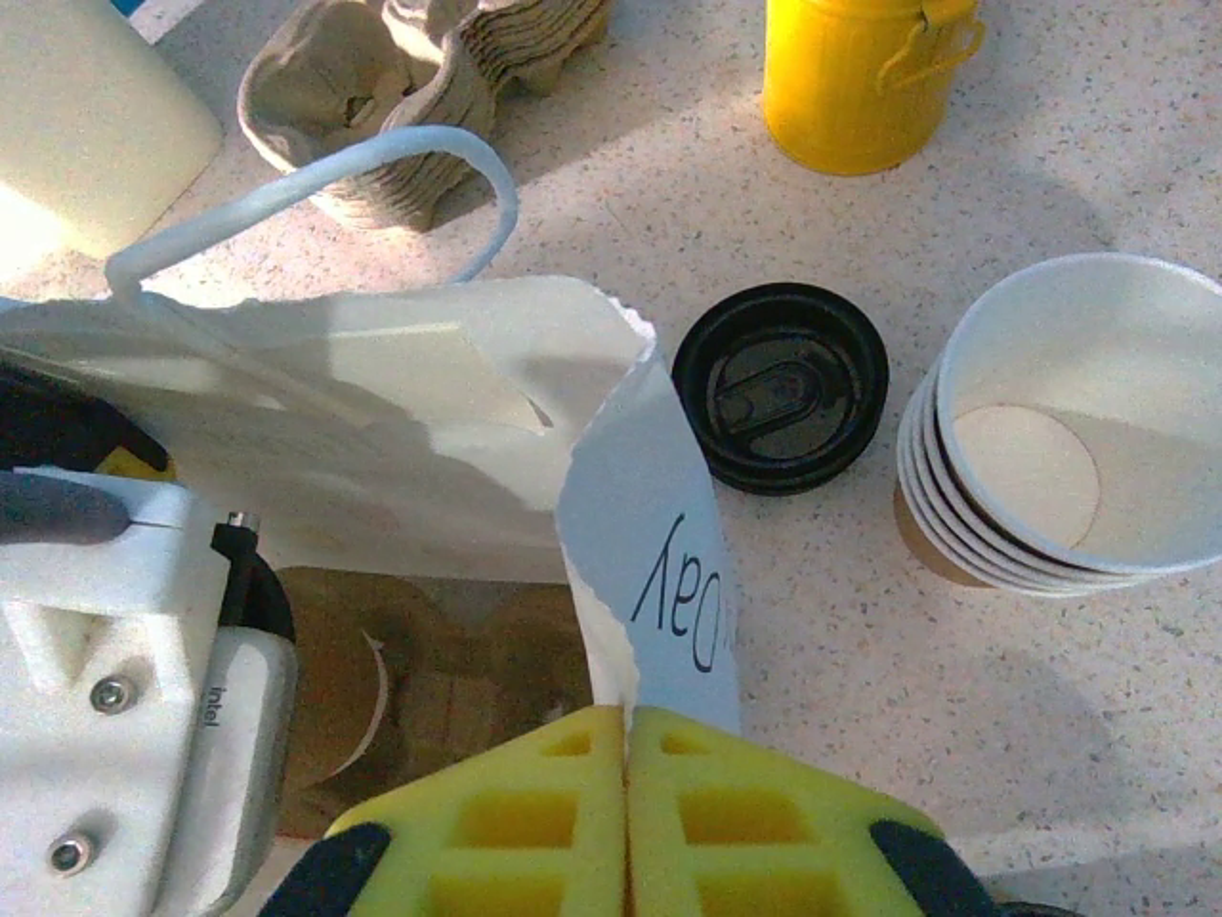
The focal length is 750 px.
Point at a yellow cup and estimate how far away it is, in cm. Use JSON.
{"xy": [860, 71], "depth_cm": 31.3}
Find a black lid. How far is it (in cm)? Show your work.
Pixel: (778, 373)
Endpoints: (747, 291), (828, 480)
Apparent size = sqrt((828 - 747)^2 + (480 - 291)^2) = 206 px
Real size ≈ 9.0 cm
Depth = focal length * real size / apparent size = 750 * 9.0 / 206 = 32.8 cm
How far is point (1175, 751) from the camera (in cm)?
28.8
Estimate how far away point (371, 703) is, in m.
0.293
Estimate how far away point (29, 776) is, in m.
0.101
